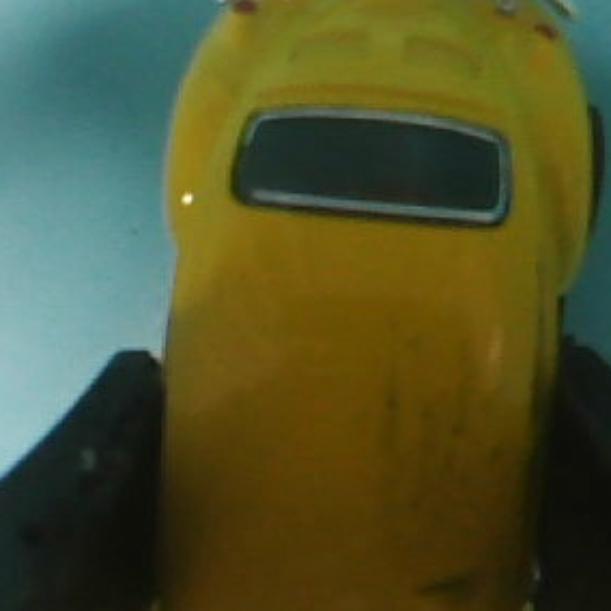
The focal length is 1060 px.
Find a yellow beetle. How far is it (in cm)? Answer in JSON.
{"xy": [384, 151], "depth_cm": 9.7}
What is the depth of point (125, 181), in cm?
14.0
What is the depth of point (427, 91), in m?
0.099
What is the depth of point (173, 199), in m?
0.109
